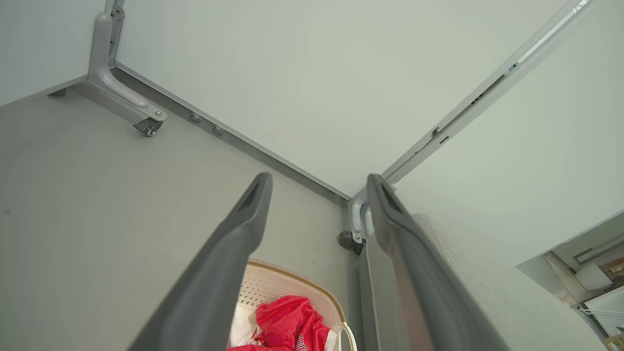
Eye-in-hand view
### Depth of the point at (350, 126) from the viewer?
Maybe 31.7 in.

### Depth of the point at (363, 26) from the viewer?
Maybe 24.9 in.

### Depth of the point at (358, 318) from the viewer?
Maybe 27.7 in.

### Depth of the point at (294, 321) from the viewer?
Maybe 18.3 in.

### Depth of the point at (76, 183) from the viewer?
Maybe 19.8 in.

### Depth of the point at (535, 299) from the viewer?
Maybe 24.5 in.

